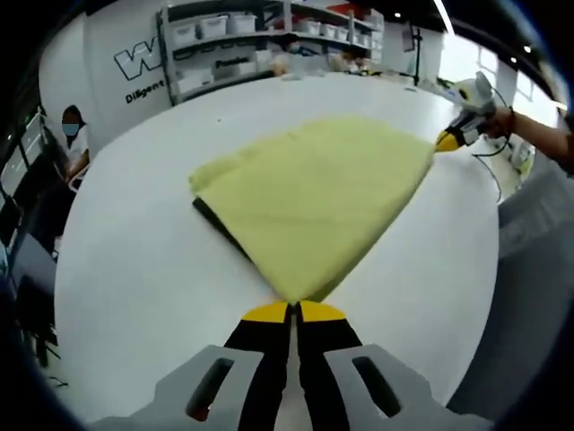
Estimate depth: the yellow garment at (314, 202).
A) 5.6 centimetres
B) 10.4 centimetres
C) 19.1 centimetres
C
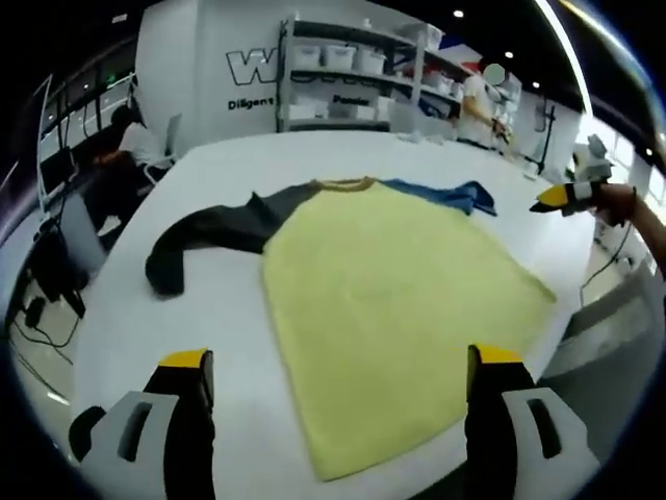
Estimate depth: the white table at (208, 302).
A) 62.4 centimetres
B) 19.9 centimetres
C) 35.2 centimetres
B
